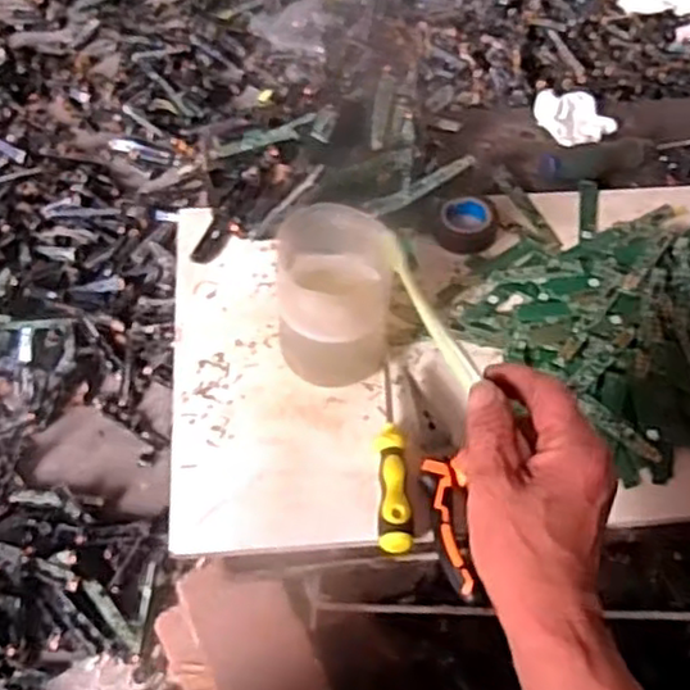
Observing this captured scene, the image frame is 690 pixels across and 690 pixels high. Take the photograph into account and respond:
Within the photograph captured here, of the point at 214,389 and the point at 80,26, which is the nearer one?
the point at 214,389

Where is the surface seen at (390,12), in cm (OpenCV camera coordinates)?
(7.8, -57.0, 148.0)

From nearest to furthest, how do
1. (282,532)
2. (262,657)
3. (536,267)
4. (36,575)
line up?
(282,532) < (536,267) < (262,657) < (36,575)

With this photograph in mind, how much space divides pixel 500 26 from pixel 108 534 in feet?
3.345

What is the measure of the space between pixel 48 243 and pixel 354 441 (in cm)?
77.6

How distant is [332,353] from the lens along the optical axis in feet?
1.861

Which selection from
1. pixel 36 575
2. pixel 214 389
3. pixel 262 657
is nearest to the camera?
pixel 214 389

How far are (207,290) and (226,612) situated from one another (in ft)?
1.204

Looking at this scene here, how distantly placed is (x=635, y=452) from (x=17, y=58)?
1229 mm

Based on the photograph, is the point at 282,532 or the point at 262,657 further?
the point at 262,657

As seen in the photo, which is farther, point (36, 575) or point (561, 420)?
point (36, 575)

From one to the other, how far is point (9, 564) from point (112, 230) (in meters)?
0.491

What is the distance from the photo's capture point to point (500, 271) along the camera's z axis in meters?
0.650

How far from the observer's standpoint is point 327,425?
0.570 metres

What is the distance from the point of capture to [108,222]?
1.211 m

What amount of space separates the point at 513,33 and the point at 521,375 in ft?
3.708

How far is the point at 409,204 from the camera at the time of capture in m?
0.657

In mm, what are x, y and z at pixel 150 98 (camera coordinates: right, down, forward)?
(-311, -396, 1380)

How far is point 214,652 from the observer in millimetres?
831

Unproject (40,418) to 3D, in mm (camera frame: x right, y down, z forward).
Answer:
(-367, 89, 1036)

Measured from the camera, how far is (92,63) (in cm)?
142.3

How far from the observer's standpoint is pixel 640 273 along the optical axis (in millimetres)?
626

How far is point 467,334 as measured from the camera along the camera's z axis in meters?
0.617
